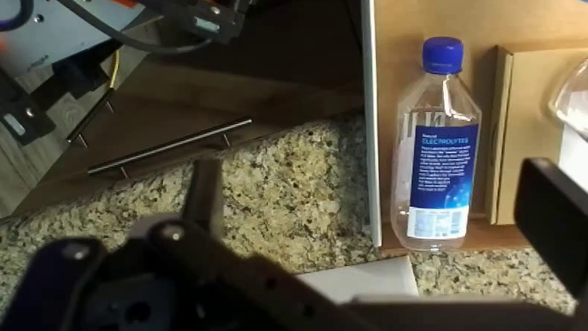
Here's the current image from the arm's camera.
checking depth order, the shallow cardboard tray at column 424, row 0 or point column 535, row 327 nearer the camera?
Looks like point column 535, row 327.

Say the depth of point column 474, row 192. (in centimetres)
About 52.6 centimetres.

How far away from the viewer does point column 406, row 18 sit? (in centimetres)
44.8 centimetres or so.

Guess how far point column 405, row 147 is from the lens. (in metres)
Roughly 0.448 metres from the viewpoint.

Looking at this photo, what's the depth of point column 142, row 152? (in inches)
That's 23.7 inches.

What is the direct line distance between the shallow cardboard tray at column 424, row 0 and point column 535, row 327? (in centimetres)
About 38.7 centimetres apart.

